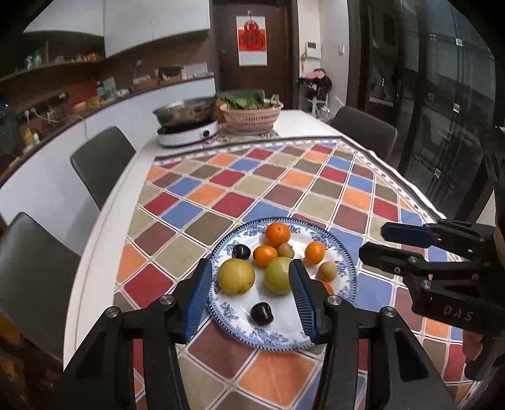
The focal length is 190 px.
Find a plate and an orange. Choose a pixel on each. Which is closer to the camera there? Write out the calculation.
Plate: at (283, 335), depth ≈ 19.5 cm
Orange: at (277, 234), depth ≈ 28.6 cm
Depths: 19.5 < 28.6
Answer: plate
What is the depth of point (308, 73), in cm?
171.2
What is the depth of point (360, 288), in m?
0.237
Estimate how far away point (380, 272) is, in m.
0.250
